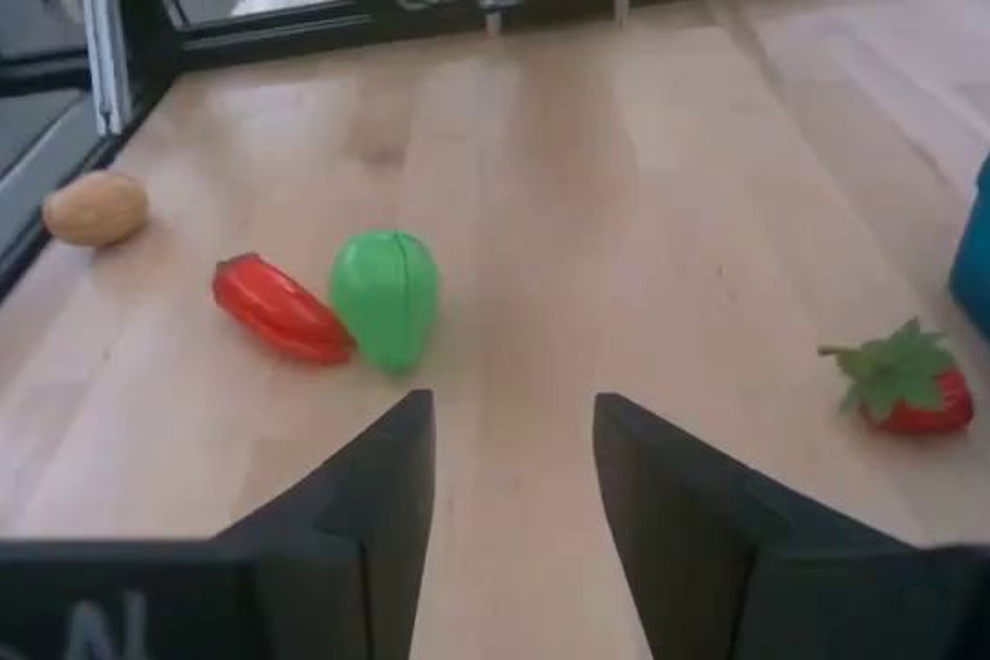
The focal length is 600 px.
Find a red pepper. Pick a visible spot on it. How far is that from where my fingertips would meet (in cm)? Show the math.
Where the fingertips would meet: pixel (522, 428), depth ~ 10.9 cm
Red pepper: pixel (264, 299), depth ~ 27.9 cm
Forward = object depth - fingertip depth = 27.9 - 10.9 = 17.0 cm
Right of the fingertips ~ -10.5 cm
Down from the fingertips ~ -3.2 cm
Straight-line distance = sqrt(forward**2 + right**2 + down**2) = sqrt(17.0**2 + (-10.5)**2 + (-3.2)**2) = 20.2 cm
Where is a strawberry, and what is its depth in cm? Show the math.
Pixel: (908, 391)
Edges: (884, 339), (912, 432)
Size in the image = sqrt((912 - 884)**2 + (432 - 339)**2) = 97 px
Physical size ~ 3.3 cm
Depth = focal length * physical size / size in the image = 600 * 3.3 / 97 = 20.4 cm
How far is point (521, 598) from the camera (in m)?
0.191
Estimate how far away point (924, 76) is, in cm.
36.3
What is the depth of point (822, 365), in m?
0.238
